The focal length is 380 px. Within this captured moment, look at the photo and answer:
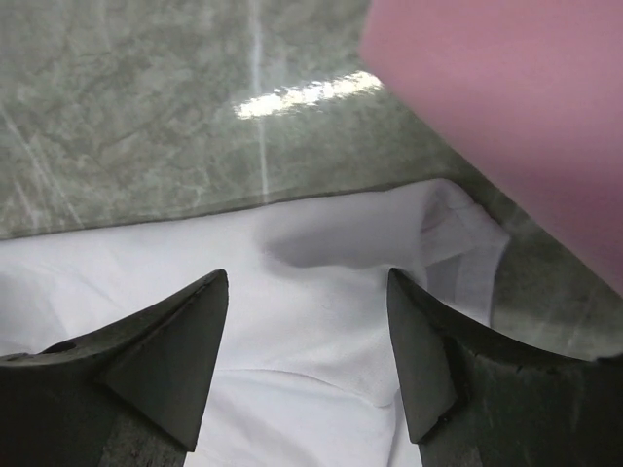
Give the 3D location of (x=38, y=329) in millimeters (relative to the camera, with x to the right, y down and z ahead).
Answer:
(-233, 81, 314)

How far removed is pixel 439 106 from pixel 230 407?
22.2 cm

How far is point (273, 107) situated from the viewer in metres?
0.14

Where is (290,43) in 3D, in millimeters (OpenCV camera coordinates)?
(-10, -65, 131)

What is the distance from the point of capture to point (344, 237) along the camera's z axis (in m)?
0.15

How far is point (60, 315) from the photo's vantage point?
0.945 ft

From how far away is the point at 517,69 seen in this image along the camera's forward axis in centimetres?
6.2

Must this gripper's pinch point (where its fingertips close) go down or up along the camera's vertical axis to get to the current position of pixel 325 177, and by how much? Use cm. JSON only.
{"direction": "up", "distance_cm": 3.9}

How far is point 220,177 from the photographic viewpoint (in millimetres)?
171

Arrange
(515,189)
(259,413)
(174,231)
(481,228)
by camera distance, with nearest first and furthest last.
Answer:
(515,189), (481,228), (174,231), (259,413)

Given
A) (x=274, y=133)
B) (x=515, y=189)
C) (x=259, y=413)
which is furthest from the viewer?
(x=259, y=413)

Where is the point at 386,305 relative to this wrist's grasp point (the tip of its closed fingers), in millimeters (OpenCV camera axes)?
(32, 11, 3)

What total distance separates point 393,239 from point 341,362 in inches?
2.65

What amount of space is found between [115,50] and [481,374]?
0.613 feet

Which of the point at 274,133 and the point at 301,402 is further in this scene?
the point at 301,402

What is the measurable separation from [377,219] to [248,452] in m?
0.19

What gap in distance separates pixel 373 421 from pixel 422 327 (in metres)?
0.11

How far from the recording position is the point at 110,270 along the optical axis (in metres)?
0.23

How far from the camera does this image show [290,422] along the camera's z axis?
0.705 feet

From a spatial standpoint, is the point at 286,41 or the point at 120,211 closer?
the point at 286,41

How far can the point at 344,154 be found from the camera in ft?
0.46

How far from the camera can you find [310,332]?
0.18 metres

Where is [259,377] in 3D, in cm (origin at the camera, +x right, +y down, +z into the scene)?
(-3.3, 8.0, 20.9)

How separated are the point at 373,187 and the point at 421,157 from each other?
0.069 feet

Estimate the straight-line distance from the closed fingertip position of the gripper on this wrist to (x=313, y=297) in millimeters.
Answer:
23

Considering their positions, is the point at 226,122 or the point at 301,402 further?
the point at 301,402

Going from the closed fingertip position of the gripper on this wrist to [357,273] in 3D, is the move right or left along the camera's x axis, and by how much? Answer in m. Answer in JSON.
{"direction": "right", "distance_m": 0.021}
